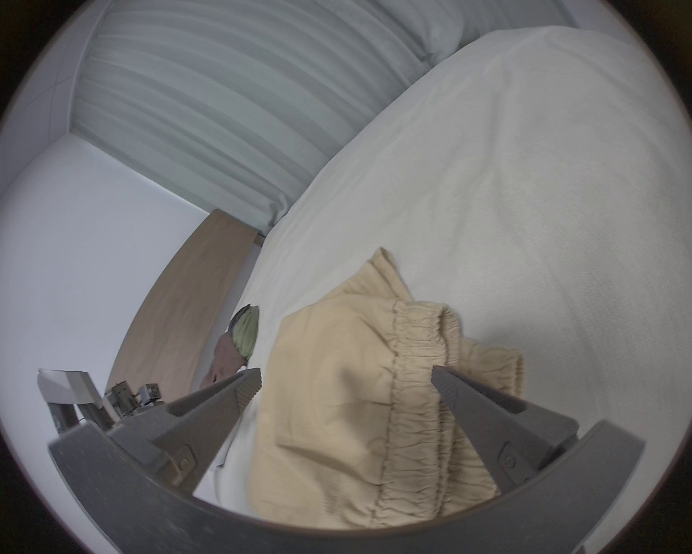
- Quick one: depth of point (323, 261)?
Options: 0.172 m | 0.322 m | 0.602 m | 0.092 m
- 0.322 m
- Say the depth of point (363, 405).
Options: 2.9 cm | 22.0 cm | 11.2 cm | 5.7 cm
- 11.2 cm
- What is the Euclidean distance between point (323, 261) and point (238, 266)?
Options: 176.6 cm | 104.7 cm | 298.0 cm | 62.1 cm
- 104.7 cm
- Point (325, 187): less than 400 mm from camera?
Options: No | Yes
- No
